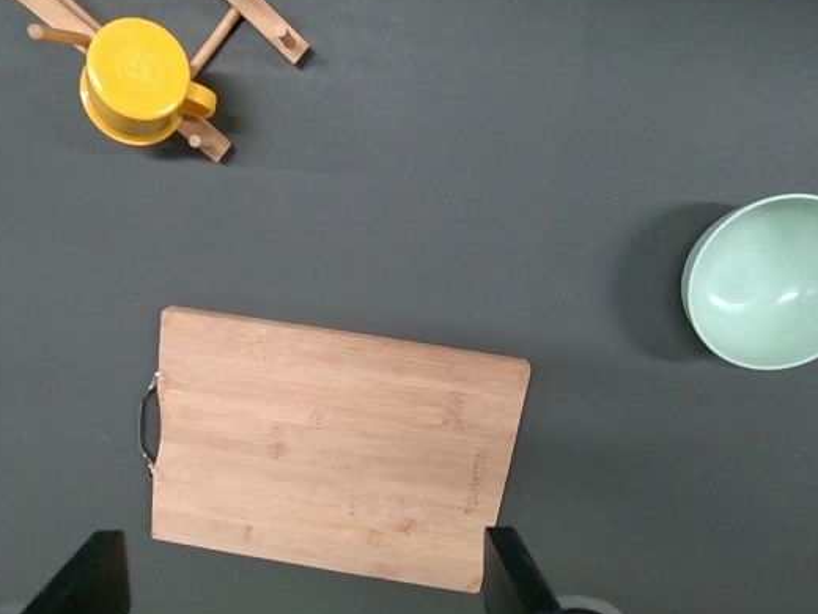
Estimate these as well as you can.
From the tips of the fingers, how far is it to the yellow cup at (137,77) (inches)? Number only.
14.2
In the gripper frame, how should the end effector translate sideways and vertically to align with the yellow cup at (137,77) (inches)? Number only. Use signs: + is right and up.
(-5.1, 8.4)
